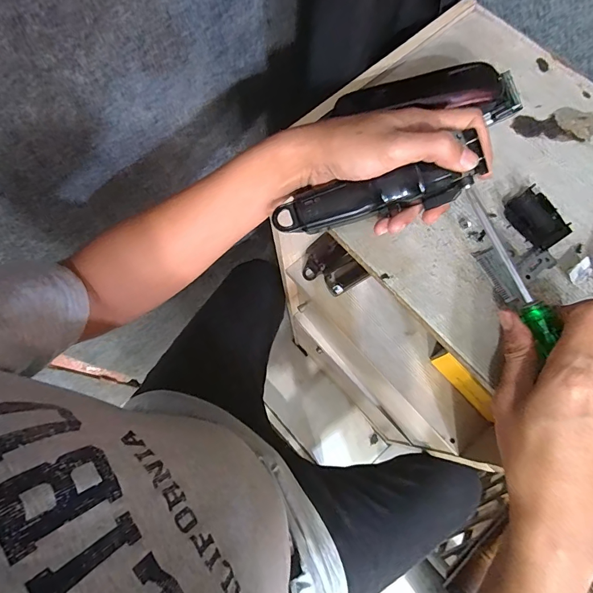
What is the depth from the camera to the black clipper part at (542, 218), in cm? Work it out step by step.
Edge pixels: (515, 194), (557, 243)
Real size parallel to the image plane ≈ 5.7 cm
Size in pixels = √((557 − 515)² + (243 − 194)²) = 65 px
Focal length ≈ 400 px
Depth = focal length × real size / size in pixels = 400 × 5.7 / 65 = 35.1 cm
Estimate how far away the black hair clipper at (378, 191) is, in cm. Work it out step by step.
Edge pixels: (277, 229), (483, 155)
Real size parallel to the image plane ≈ 18.4 cm
Size in pixels = √((483 − 277)² + (229 − 155)²) = 219 px
Depth = focal length × real size / size in pixels = 400 × 18.4 / 219 = 33.6 cm
